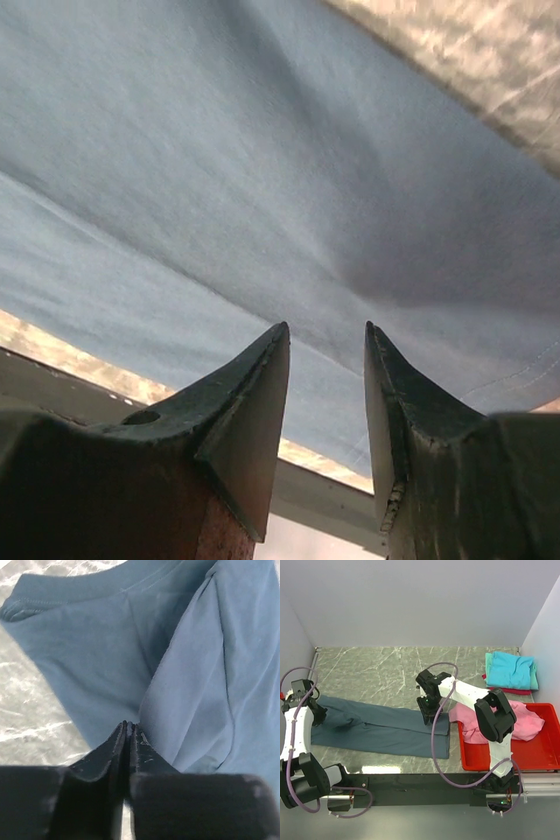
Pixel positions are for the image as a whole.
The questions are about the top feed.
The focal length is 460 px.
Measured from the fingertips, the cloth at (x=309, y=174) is 2 inches away.
